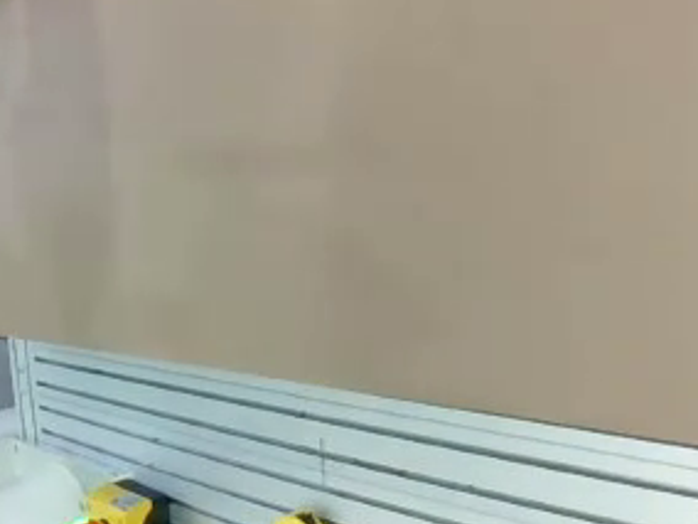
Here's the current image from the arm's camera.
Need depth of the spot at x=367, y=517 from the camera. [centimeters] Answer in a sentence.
Measured from the camera, the spot at x=367, y=517 is 69.0 cm away.
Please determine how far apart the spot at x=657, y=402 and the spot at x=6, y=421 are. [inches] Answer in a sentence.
The straight-line distance between the spot at x=657, y=402 and the spot at x=6, y=421 is 79.7 in.
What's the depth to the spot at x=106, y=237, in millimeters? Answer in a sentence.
From the viewpoint of this photo, the spot at x=106, y=237 is 636 mm away.
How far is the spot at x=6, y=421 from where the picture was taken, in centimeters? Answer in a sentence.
In this image, the depth of the spot at x=6, y=421 is roughly 211.1 cm.
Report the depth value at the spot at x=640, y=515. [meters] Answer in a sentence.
The depth of the spot at x=640, y=515 is 0.535 m.
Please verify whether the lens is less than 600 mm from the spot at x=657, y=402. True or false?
true
